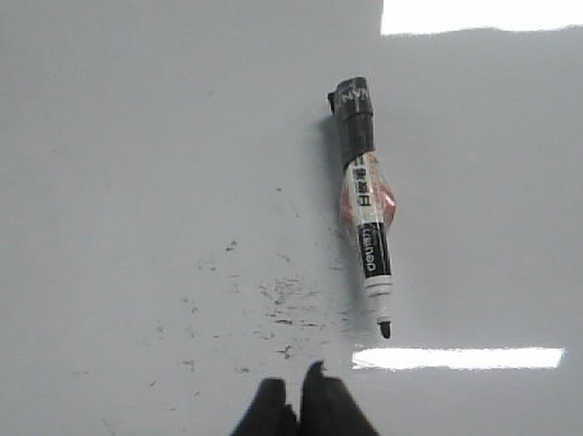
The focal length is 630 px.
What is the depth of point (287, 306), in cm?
33.9
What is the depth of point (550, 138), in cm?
35.3
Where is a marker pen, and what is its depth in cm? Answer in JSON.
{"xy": [367, 219], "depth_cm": 32.2}
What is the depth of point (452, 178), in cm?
35.0
